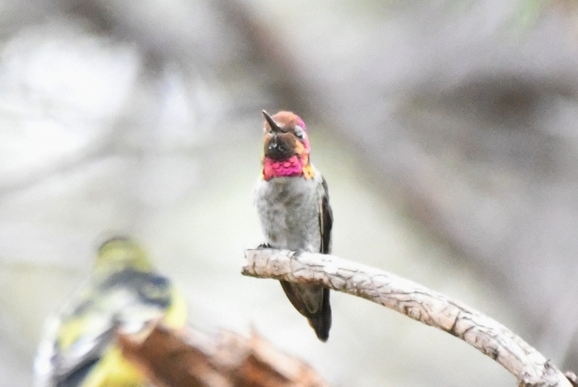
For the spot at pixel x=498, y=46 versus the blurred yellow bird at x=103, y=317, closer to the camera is the blurred yellow bird at x=103, y=317.
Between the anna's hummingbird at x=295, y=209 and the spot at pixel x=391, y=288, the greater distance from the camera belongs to the anna's hummingbird at x=295, y=209.
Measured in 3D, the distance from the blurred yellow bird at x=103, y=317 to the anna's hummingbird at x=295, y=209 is 8.7 centimeters.
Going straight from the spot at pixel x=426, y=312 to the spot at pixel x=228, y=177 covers 15.1 centimeters.
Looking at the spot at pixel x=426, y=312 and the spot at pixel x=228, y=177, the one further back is the spot at pixel x=228, y=177.
